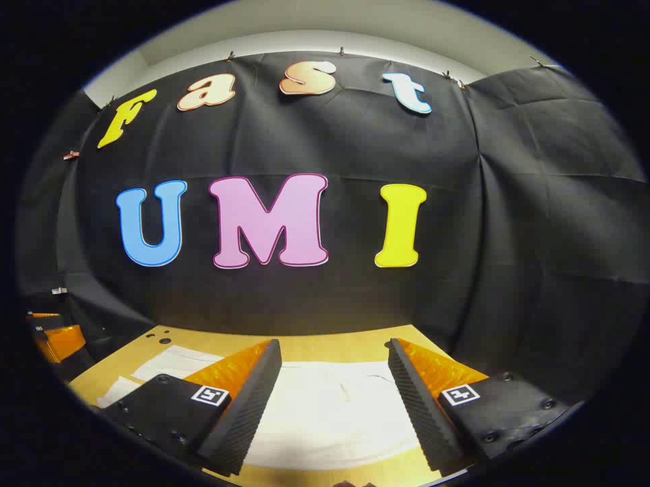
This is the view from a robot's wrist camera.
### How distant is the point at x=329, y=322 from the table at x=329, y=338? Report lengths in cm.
7.8

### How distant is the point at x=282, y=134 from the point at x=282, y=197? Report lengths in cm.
22.0

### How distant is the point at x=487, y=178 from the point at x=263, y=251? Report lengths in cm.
90.0

